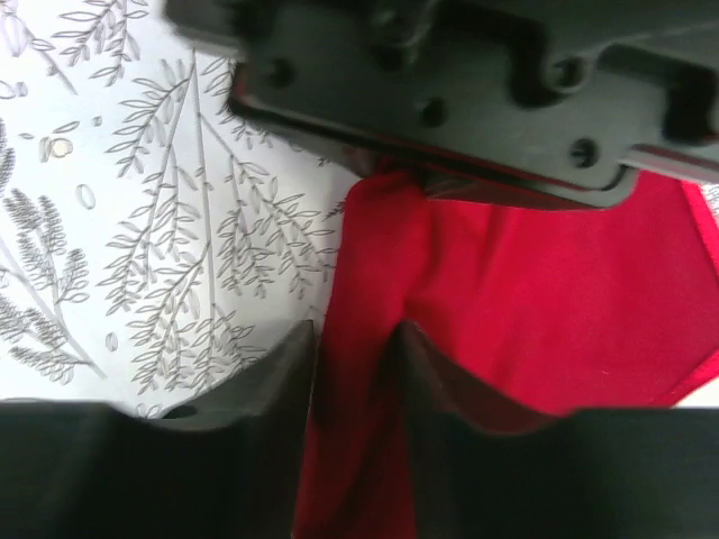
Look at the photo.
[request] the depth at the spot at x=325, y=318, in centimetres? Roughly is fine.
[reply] 15 cm
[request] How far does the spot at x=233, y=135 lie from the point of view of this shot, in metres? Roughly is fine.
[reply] 0.15 m
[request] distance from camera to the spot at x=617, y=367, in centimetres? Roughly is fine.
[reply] 18 cm
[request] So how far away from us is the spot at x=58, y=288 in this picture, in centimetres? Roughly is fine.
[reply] 14 cm
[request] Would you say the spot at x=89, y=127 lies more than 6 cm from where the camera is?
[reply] yep
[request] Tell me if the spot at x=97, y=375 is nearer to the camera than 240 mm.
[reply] yep
